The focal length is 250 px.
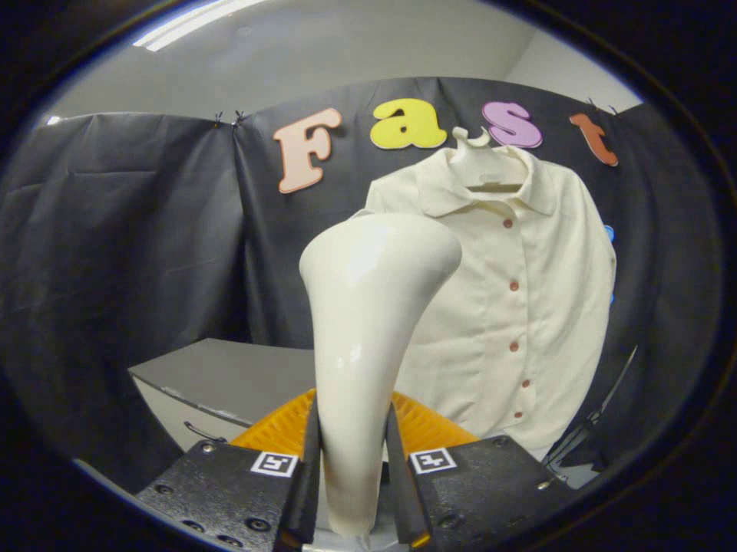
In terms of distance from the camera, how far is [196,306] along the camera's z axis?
0.654 metres

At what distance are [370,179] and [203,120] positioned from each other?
0.775m

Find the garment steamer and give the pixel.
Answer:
(365, 307)

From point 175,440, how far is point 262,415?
43.4cm

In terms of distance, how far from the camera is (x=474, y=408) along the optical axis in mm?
294

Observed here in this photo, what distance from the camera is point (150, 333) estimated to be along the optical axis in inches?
20.80

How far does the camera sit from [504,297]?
299 millimetres

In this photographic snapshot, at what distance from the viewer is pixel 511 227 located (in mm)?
292

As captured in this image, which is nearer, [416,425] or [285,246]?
[416,425]

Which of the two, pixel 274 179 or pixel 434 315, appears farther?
pixel 274 179

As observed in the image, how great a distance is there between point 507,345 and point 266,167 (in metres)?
0.893

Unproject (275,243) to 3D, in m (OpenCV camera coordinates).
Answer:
(-0.302, -0.125, 0.781)

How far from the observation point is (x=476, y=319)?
0.306 metres

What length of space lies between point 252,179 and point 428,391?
0.893 meters

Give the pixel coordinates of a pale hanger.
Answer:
[484, 165]

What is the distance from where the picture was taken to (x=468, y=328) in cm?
30.7

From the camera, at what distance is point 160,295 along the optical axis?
568 millimetres

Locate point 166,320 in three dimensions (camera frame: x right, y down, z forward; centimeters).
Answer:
(-61.6, 15.1, 57.3)

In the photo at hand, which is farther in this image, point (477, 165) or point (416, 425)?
point (477, 165)

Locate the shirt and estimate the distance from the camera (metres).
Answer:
(519, 291), 0.293 metres
